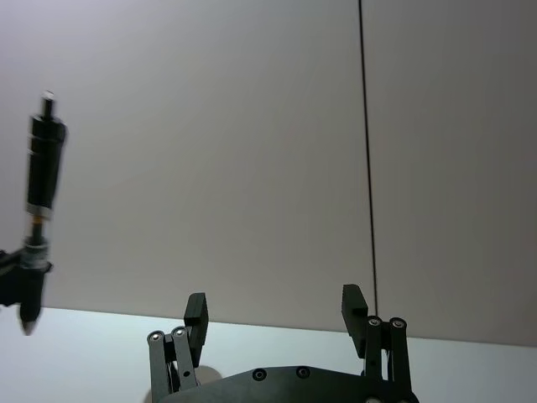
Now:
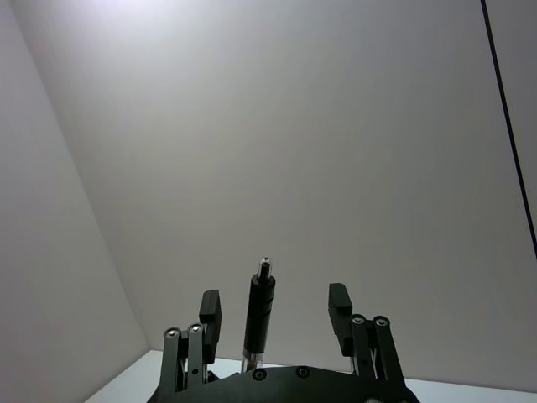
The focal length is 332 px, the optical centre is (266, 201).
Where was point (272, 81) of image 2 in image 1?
[164, 11]
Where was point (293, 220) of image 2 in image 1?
[170, 163]
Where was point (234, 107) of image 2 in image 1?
[121, 32]
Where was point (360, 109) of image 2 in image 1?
[246, 59]
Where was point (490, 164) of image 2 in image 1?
[346, 129]
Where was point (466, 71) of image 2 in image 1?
[339, 41]
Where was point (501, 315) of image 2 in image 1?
[338, 265]
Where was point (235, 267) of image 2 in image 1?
[104, 209]
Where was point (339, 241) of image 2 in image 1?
[212, 189]
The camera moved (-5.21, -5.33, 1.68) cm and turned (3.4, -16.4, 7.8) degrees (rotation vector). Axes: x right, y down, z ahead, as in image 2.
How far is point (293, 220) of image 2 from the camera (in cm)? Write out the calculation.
Match in image 1: (170, 163)
Lens distortion: small
With the camera's turn undone = (170, 163) rotated by (-3.4, 16.4, -7.8) degrees = (265, 191)
Parallax in y = 191 - 220 = -29 px
Pixels from centre = 191 - 201 = -10 px
Depth = (focal length * move down - pixels from centre * move ahead) / parallax = (332 * (-5.33) - (-10) * 1.68) / (-29) = (-1769.56 - (-16.8)) / (-29) = -1752.76 / (-29) = 60.4 cm
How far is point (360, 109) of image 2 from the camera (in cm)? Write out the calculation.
Match in image 1: (246, 59)
Lens distortion: small
With the camera's turn undone = (246, 59) rotated by (-3.4, 16.4, -7.8) degrees = (323, 77)
Parallax in x = 323 - 360 = -37 px
Pixels from centre = 323 - 266 = 57 px
Depth = (focal length * move right - pixels from centre * move ahead) / parallax = (332 * (-5.21) - 57 * 1.68) / (-37) = (-1729.72 - 95.76) / (-37) = -1825.48 / (-37) = 49.3 cm
